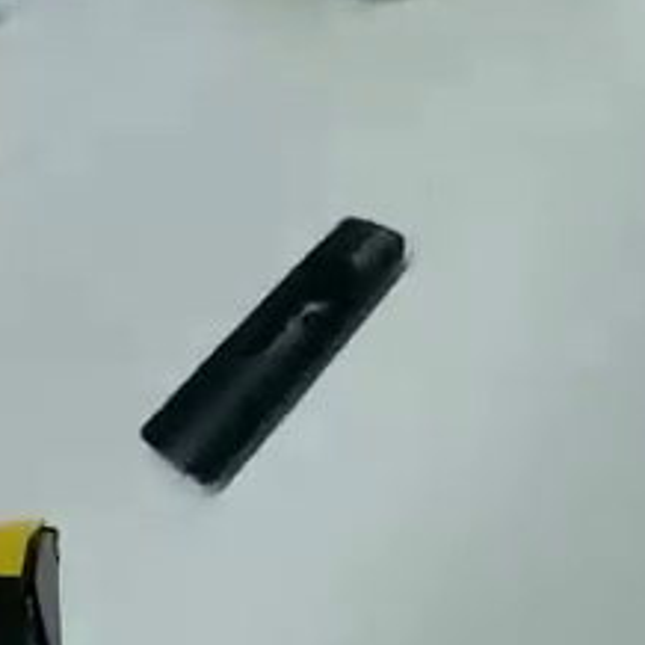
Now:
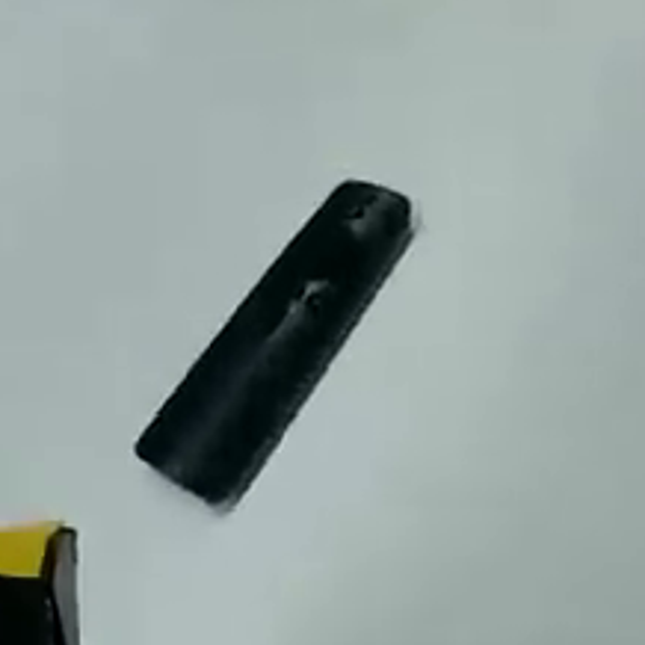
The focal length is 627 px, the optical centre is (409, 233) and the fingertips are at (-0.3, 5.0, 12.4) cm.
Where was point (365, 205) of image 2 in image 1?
[363, 240]
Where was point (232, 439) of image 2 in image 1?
[229, 430]
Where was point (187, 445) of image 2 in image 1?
[189, 432]
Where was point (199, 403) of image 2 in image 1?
[202, 398]
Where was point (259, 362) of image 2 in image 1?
[257, 369]
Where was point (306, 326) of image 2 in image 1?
[301, 341]
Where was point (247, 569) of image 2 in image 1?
[241, 551]
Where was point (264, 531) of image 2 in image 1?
[259, 515]
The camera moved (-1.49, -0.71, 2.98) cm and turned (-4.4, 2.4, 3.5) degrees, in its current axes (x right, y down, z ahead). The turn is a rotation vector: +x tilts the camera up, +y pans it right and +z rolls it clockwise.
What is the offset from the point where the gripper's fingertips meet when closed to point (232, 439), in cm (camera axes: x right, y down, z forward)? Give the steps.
Same point in image 1: (229, 430)
Lens distortion: large, but it has little effect on this depth
With the camera's turn undone = (229, 430) rotated by (4.4, -2.4, -3.5) degrees = (215, 392)
Parallax in y = 392 - 439 = -47 px
Pixels from centre = 392 - 233 = 159 px
Depth = (focal length · move down - pixels from centre · move ahead) / parallax = (627 · (-0.71) - 159 · 2.98) / (-47) = (-445.17 - 473.82) / (-47) = -918.99 / (-47) = 19.6 cm
Right of the camera ≈ -5.9 cm
Down from the camera ≈ 6.9 cm
Offset = (right, down, depth) - fingertips = (-5.9, 6.9, 19.6) - (-0.3, 5.0, 12.4) = (-5.6, 1.9, 7.2) cm
Would the fingertips close on that exact spot? no
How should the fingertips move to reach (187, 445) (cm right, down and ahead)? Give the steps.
Same point in image 1: (189, 432)
Lens distortion: large, but it has little effect on this depth
With the camera's turn undone = (189, 432) rotated by (4.4, -2.4, -3.5) degrees = (175, 396)
Parallax in y = 396 - 445 = -49 px
Pixels from centre = 396 - 233 = 163 px
Depth = (focal length · move down - pixels from centre · move ahead) / parallax = (627 · (-0.71) - 163 · 2.98) / (-49) = (-445.17 - 485.74) / (-49) = -930.91 / (-49) = 19.0 cm
Right of the camera ≈ -7.3 cm
Down from the camera ≈ 7.0 cm
Offset = (right, down, depth) - fingertips = (-7.3, 7.0, 19.0) - (-0.3, 5.0, 12.4) = (-7.0, 2.0, 6.6) cm
Would the fingertips close on that exact spot? no
